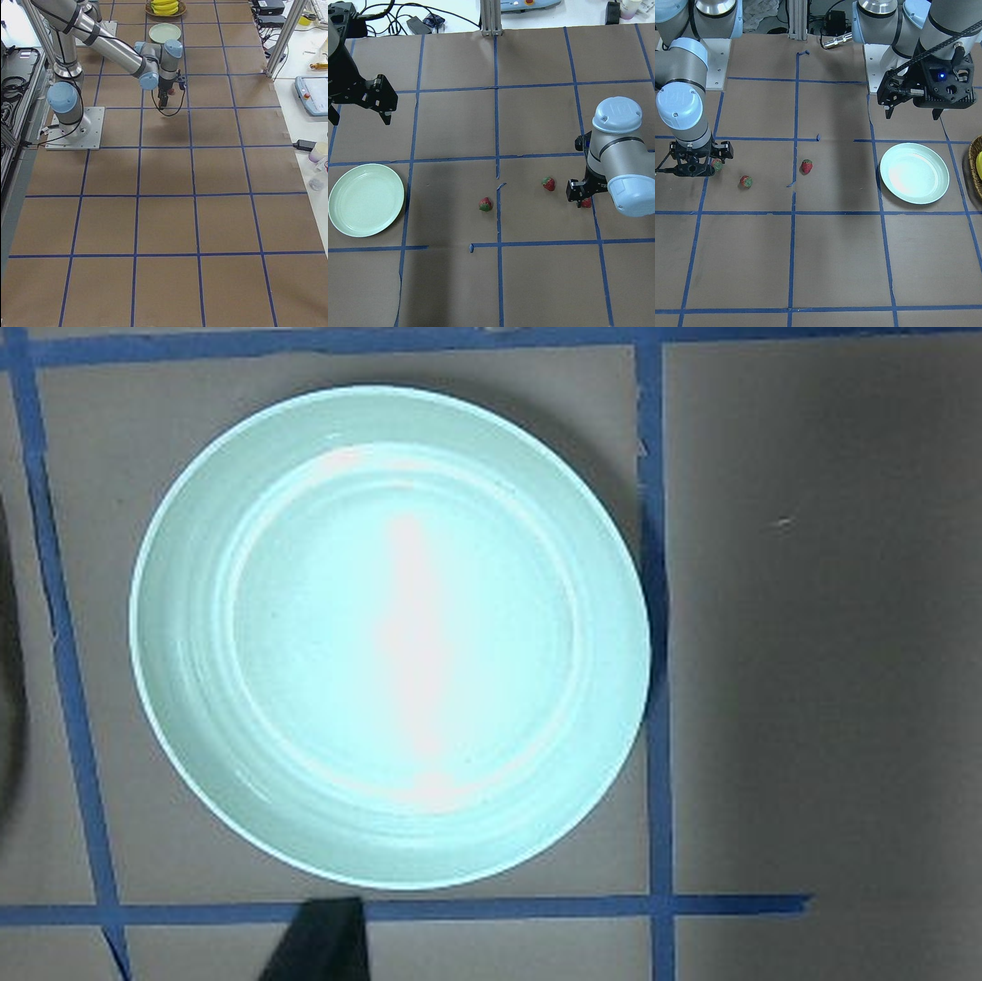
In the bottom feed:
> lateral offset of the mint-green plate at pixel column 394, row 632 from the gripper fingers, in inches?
4.5 inches left, approximately.
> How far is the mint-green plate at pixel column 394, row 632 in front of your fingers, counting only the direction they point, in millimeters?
Still 309 millimeters.
